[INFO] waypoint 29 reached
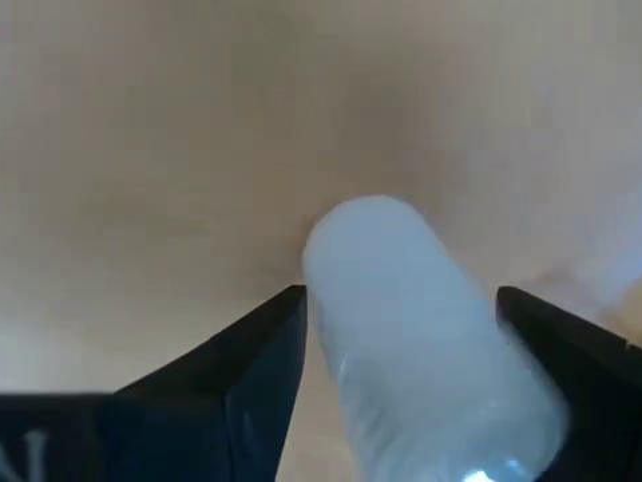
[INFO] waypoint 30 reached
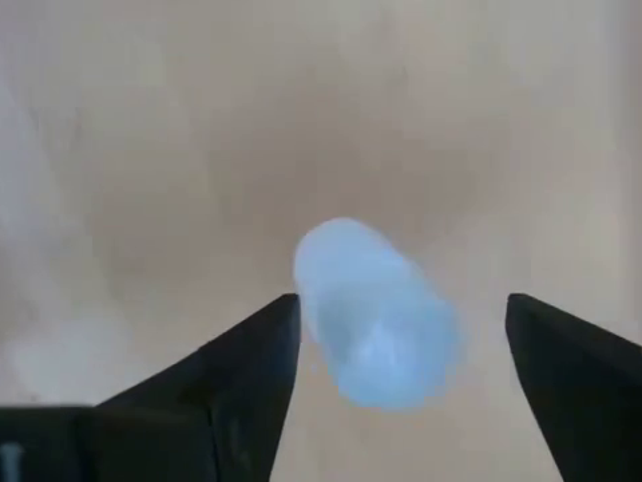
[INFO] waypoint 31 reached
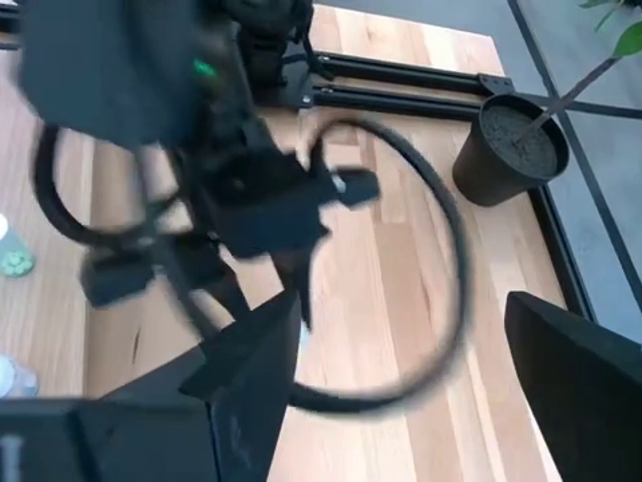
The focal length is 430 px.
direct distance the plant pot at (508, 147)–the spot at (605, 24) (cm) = 309.0
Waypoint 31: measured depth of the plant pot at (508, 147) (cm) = 48.6
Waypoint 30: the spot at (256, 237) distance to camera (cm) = 15.2
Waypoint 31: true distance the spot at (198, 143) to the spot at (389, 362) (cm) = 29.8
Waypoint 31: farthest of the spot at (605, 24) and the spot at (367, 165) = spot at (605, 24)
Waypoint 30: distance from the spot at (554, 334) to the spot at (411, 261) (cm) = 7.5
